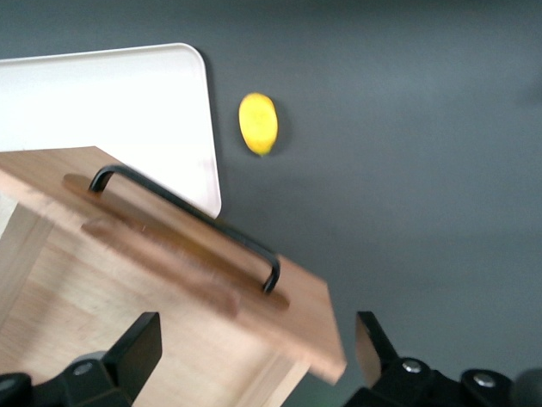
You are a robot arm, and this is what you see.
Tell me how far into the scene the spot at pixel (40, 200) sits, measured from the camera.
17.0 cm.
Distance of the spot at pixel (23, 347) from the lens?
30.8 cm.
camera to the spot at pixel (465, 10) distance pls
45.1 cm.
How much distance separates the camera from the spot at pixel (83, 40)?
48.5 cm.
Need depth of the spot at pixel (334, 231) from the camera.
54.1 cm.
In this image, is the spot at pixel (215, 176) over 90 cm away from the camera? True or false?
False.
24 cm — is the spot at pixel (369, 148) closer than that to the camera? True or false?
False.
